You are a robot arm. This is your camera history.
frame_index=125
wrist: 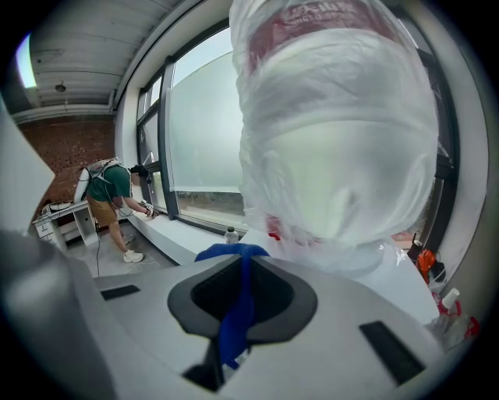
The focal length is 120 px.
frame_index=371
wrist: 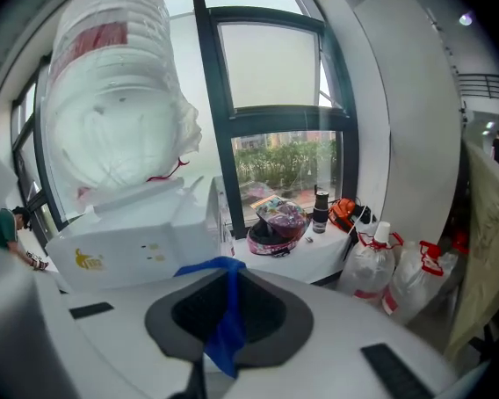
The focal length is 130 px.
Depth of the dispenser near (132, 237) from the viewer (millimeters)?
86
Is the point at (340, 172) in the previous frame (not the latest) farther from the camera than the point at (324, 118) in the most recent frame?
no
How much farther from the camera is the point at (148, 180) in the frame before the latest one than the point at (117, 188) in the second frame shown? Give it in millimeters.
1509
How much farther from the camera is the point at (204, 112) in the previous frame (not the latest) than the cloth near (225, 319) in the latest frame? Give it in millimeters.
786
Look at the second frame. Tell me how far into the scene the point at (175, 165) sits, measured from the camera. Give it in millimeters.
205
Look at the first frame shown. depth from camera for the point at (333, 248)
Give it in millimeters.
110
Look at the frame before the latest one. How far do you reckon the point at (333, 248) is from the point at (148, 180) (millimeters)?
2394
